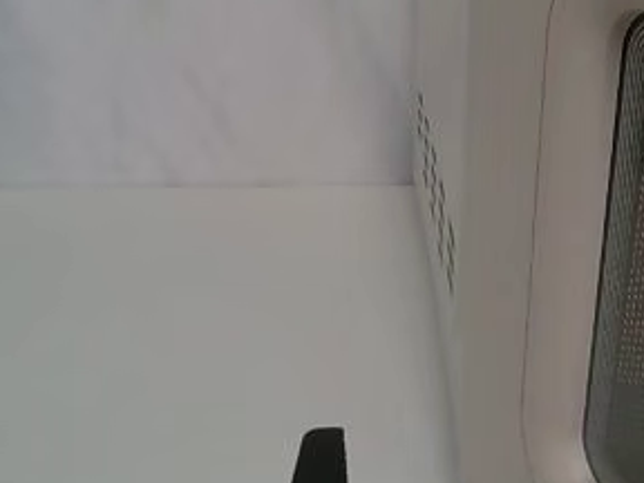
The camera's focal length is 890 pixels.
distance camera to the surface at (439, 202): 15.8 inches
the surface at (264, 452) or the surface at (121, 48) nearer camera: The surface at (264, 452)
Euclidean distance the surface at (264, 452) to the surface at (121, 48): 11.1 inches
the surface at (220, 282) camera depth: 18.8 inches
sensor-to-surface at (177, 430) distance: 14.9 inches
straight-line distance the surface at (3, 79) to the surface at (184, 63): 4.2 inches
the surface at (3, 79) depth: 21.9 inches
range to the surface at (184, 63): 21.5 inches
